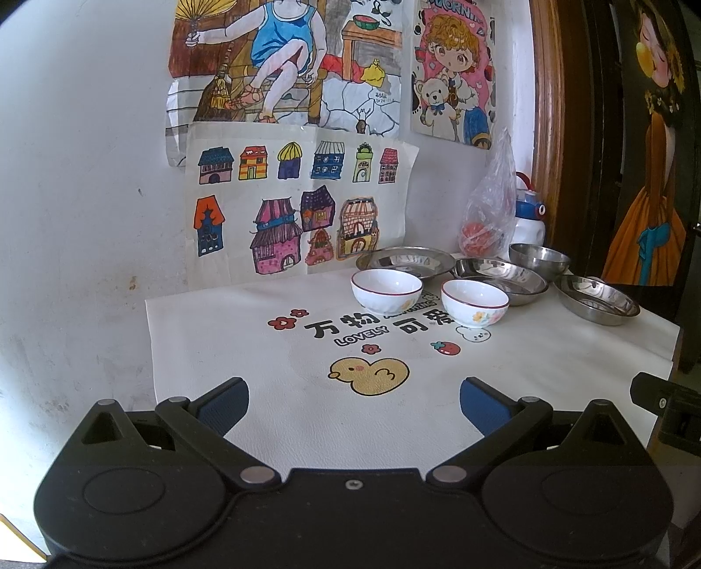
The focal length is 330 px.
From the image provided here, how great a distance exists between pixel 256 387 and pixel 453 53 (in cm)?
67.7

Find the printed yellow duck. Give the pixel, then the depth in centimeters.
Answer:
(369, 374), 28.8 centimeters

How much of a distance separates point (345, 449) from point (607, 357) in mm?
328

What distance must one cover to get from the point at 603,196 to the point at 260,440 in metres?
1.005

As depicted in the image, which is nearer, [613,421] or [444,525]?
[444,525]

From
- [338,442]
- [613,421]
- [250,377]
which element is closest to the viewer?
[613,421]

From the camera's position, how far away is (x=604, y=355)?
1.015ft

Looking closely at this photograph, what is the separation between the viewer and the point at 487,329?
37.2 centimetres

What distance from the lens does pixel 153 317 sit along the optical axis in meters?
0.351

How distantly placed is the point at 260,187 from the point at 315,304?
0.182 m

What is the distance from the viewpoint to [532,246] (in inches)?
23.01

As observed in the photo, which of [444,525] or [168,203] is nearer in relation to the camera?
[444,525]

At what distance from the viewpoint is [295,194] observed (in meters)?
0.452

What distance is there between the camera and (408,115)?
501mm

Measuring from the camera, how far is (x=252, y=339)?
1.087ft

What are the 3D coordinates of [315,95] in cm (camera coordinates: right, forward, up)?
(-5.5, 40.9, 30.2)

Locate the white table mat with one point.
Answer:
(246,420)

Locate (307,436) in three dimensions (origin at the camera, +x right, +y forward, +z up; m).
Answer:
(-0.032, 0.218, -0.095)

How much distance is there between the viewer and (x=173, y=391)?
24.3 centimetres
